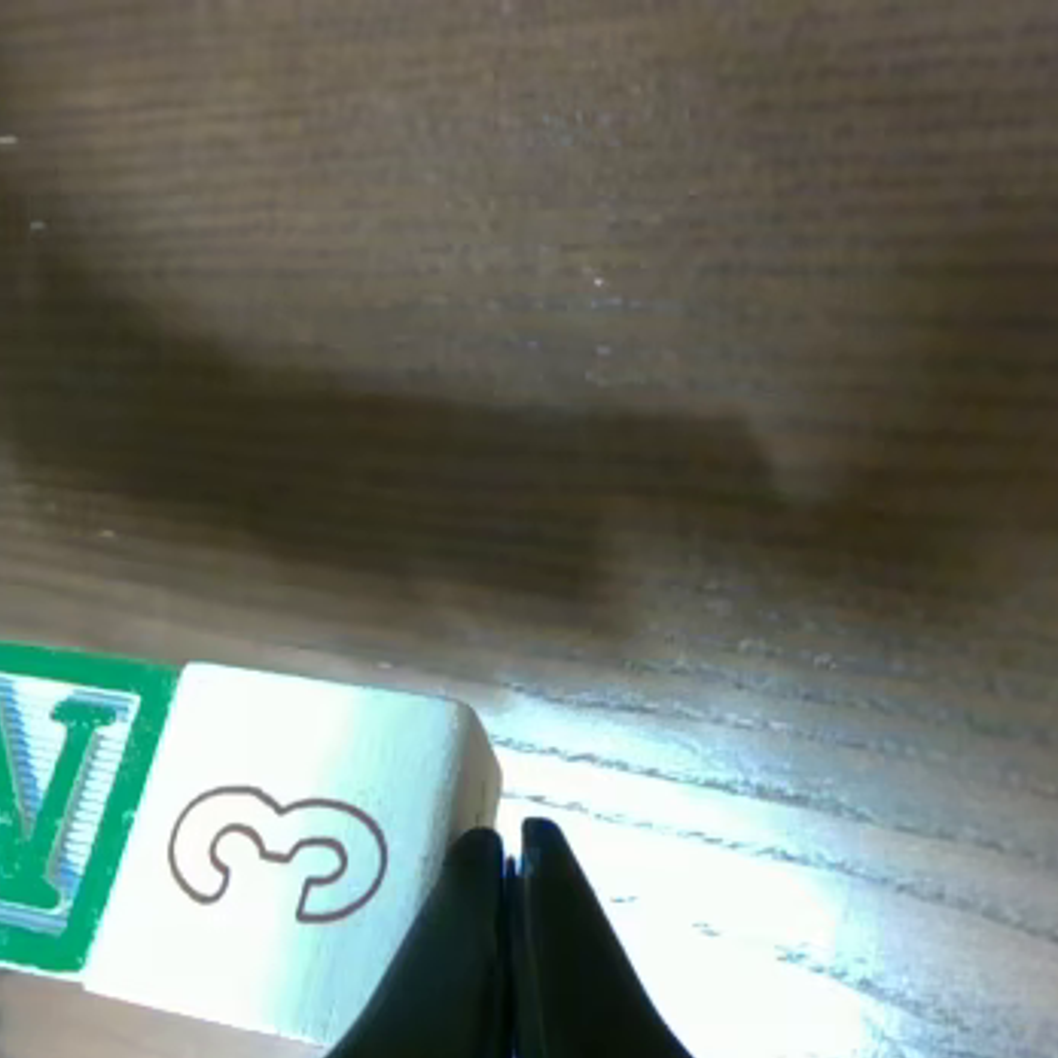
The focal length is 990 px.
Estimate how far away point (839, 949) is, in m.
0.141
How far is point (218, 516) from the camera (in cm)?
17.1
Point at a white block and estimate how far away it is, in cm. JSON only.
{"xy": [321, 782], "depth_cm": 8.9}
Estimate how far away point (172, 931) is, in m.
0.085
